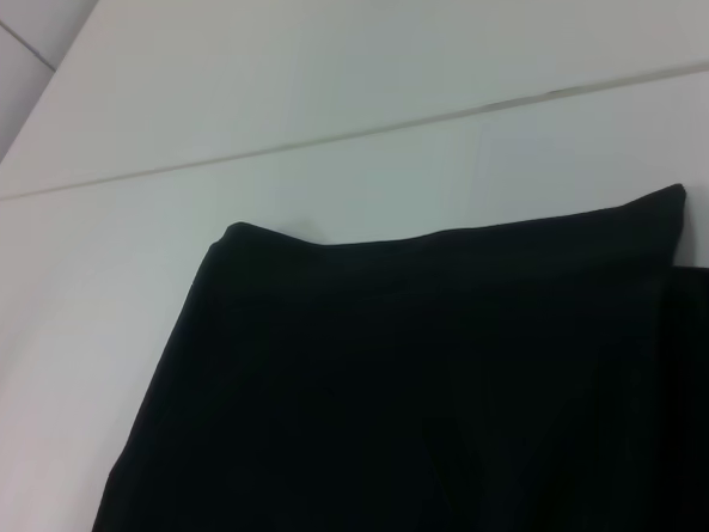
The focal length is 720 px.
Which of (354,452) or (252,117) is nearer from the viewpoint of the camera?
(354,452)

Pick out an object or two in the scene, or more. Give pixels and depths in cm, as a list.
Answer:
- shirt [417,397]: 28.6 cm

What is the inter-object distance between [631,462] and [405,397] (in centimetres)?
9.0

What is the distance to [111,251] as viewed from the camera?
504mm

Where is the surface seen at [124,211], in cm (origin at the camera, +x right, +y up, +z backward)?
(-16.6, 4.0, -52.5)

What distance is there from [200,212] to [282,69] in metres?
0.118

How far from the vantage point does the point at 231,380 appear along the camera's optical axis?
34.7 centimetres

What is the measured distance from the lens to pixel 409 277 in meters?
0.323

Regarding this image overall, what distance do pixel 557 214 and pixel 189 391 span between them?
193 millimetres

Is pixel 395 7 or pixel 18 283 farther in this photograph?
pixel 18 283

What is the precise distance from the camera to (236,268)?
0.398m

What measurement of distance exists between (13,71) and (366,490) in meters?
0.678

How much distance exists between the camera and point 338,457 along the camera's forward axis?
0.960 feet

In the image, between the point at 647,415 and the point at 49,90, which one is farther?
the point at 49,90

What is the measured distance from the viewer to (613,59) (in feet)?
1.086

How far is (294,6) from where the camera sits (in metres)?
0.541

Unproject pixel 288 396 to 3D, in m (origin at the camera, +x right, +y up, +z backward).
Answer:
(-0.029, -0.058, -0.323)

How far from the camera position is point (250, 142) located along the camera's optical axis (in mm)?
474
